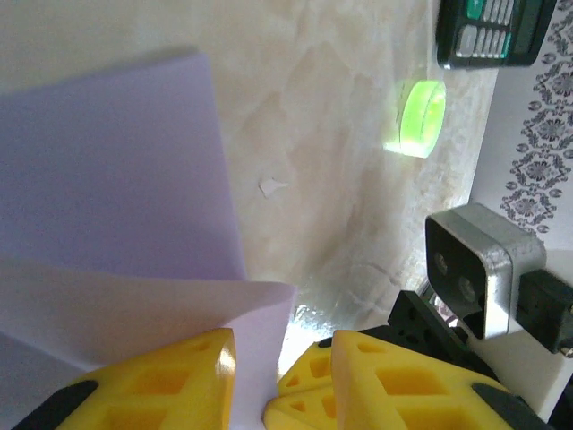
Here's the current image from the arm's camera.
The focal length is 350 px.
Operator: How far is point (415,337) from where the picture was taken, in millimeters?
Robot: 174 millimeters, roughly.
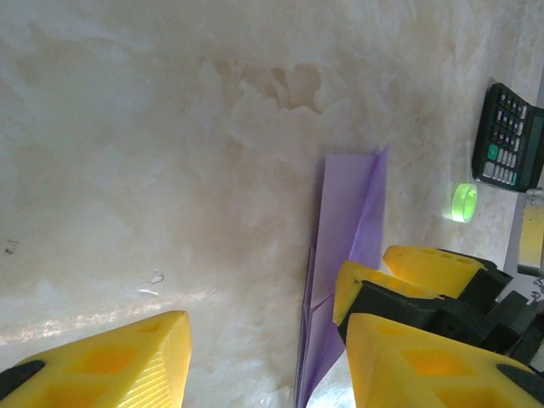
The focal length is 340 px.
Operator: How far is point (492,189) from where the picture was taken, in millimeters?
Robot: 481 millimeters, roughly.
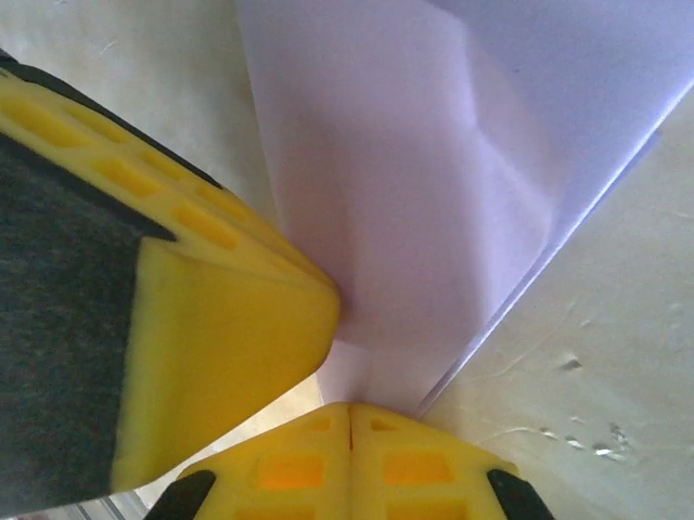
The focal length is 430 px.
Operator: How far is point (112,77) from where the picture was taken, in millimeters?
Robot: 133 millimeters, roughly.
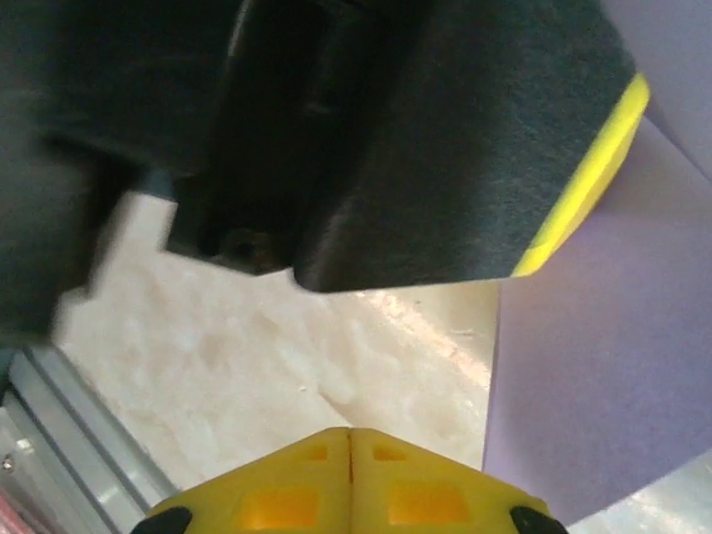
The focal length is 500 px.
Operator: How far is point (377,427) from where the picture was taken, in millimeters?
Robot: 149 millimeters, roughly.
